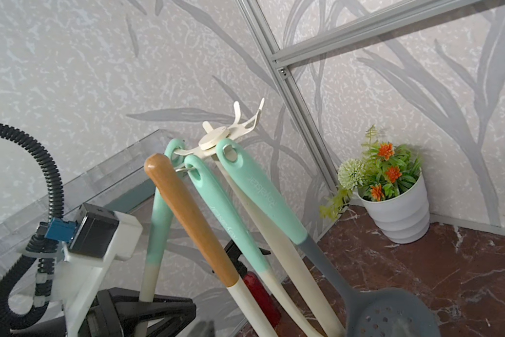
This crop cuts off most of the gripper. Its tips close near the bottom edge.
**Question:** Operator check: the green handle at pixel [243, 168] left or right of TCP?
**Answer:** left

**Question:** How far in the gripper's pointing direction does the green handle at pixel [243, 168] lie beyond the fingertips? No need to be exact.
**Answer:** about 6 inches

